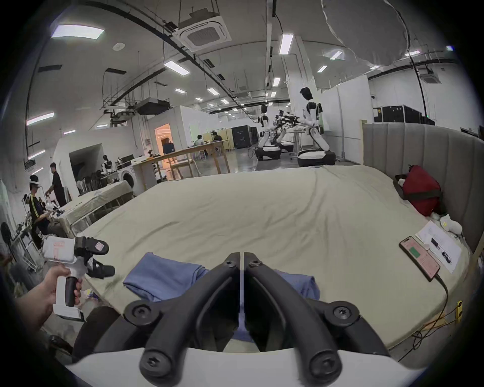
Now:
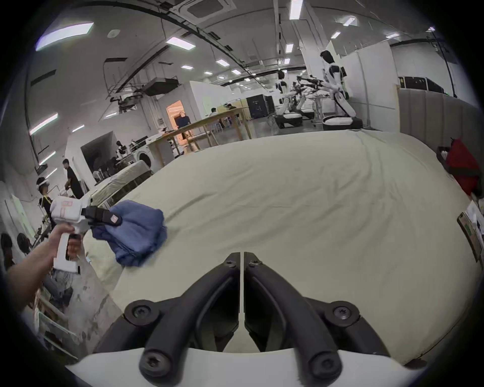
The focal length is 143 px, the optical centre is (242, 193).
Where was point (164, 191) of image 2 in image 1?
[143, 215]
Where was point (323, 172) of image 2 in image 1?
[264, 209]
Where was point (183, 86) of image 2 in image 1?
[173, 109]
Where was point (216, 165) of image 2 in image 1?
[187, 197]
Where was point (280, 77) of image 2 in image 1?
[262, 111]
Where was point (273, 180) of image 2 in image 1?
[223, 215]
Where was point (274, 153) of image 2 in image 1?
[234, 190]
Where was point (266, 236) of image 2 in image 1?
[204, 255]
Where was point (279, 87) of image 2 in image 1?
[261, 121]
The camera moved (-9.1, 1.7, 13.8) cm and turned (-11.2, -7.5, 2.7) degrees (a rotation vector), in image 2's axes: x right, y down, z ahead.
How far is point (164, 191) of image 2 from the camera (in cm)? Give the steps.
In image 1: (143, 215)
Lens distortion: too large to triangulate
Estimated depth ≈ 60.7 cm
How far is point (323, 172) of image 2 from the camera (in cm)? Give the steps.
In image 1: (264, 209)
Lens distortion: too large to triangulate
Estimated depth ≈ 39.3 cm
